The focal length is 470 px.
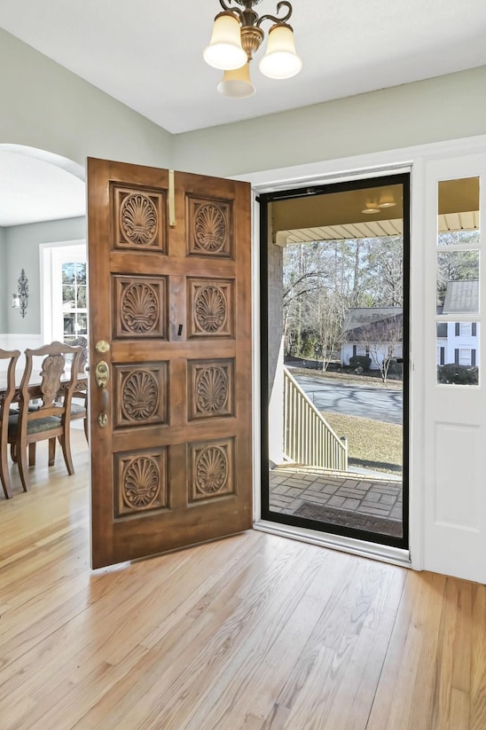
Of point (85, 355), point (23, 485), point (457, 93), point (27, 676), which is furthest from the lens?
point (85, 355)

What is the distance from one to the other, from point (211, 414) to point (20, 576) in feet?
4.23

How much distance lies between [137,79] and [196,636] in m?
2.70

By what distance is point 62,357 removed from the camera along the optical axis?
389cm

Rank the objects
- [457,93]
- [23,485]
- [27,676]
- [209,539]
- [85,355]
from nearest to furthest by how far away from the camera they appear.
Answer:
[27,676]
[457,93]
[209,539]
[23,485]
[85,355]

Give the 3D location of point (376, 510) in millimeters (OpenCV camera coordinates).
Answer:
(876, 954, 3106)

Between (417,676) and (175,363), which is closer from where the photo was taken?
(417,676)

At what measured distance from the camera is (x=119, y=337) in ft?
8.09

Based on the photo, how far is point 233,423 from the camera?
2849 millimetres

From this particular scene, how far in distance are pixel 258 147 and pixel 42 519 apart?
2.78m

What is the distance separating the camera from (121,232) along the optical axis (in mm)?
2427

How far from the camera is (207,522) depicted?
2.77m

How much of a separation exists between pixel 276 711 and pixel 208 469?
1.36 metres

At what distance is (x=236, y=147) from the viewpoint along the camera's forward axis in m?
2.92

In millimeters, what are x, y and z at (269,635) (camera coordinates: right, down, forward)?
(108, 1123, 1970)

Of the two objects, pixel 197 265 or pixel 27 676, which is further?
pixel 197 265

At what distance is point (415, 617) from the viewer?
2.11 metres

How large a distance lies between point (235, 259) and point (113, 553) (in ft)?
5.83

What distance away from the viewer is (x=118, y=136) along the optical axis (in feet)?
8.83

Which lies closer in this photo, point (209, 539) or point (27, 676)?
point (27, 676)

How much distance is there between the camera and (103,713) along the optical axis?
1.56 meters

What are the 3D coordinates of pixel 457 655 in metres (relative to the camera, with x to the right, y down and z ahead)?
(0.84, 1.14, 1.88)

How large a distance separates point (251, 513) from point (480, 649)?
55.0 inches
